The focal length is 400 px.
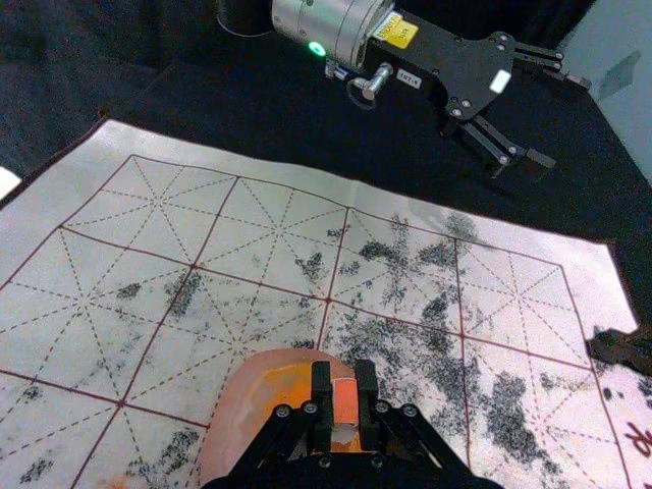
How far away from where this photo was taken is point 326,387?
5.96 inches

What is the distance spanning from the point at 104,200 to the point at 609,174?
1.782ft

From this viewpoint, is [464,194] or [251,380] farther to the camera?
[464,194]

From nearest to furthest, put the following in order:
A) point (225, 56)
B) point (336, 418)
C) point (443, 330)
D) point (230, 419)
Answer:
point (336, 418), point (230, 419), point (443, 330), point (225, 56)

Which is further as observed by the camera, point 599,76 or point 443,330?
point 599,76

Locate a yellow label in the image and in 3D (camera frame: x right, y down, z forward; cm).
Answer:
(396, 30), at (5.1, -15.0, 27.8)

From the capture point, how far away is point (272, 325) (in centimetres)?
26.5

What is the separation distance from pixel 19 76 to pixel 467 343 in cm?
98.6

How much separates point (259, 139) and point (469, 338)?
26.4cm

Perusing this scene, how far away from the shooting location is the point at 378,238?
335 mm

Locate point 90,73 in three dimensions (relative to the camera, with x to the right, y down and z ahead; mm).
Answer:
(-463, -340, 788)

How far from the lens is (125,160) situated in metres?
0.344

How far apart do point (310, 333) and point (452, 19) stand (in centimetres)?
72.5

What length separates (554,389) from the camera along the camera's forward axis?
27.0 cm

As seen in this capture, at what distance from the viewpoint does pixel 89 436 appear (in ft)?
0.668

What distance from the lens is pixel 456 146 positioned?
0.457 m

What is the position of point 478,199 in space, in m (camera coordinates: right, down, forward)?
(0.154, -0.045, 0.397)

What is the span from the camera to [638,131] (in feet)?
1.717
